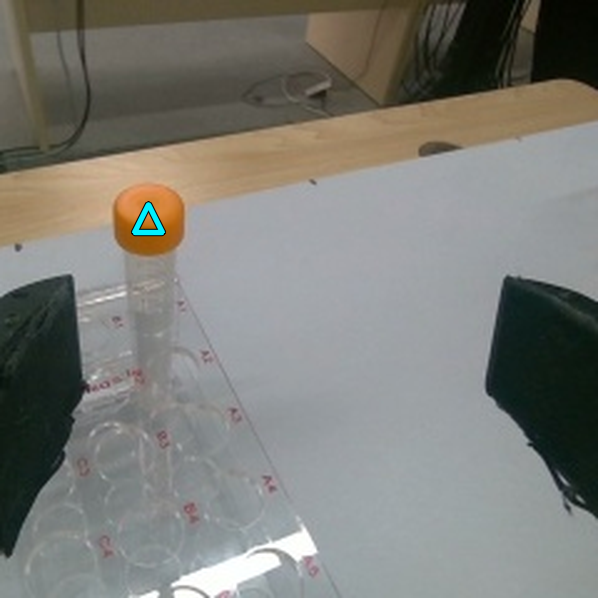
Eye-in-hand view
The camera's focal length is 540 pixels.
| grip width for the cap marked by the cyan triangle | 21 millimeters. |
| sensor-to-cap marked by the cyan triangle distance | 153 millimeters. |
